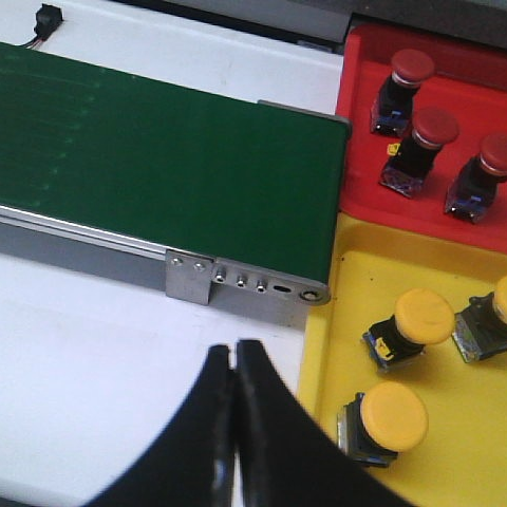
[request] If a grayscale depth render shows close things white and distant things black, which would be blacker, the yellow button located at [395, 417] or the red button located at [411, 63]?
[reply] The red button
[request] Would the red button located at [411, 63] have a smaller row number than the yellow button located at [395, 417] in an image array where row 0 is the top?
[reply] Yes
